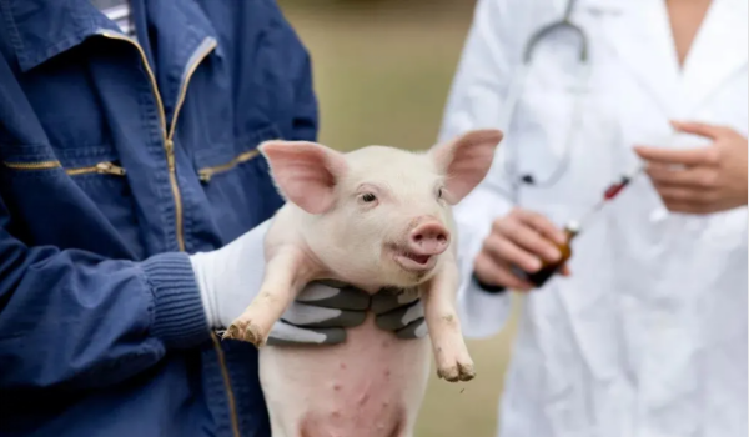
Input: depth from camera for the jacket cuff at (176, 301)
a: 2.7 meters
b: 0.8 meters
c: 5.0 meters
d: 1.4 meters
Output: d
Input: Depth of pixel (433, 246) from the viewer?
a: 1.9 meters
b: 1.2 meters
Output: b
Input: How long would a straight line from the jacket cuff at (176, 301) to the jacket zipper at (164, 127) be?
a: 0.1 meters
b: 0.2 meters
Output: b
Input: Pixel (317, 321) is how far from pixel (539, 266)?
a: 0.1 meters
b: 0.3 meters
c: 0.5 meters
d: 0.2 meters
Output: c
